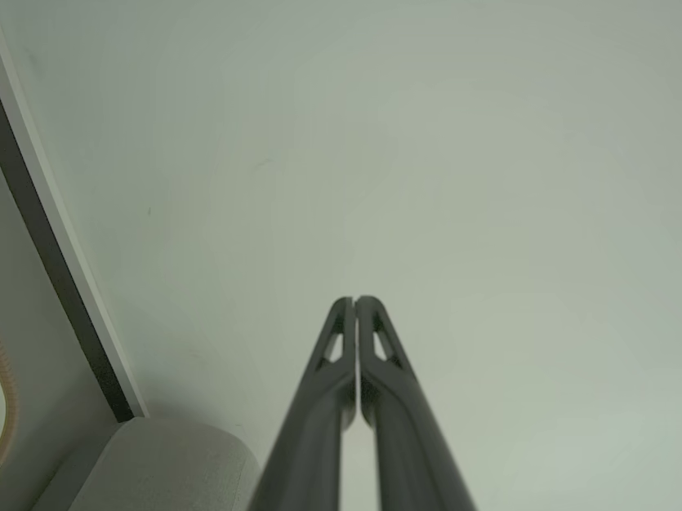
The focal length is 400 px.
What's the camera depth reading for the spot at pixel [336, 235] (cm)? Approx. 59.8 cm.
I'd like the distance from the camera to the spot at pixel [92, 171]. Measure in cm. Approx. 56.4 cm.
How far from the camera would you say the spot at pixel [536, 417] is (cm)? Approx. 76.7 cm.
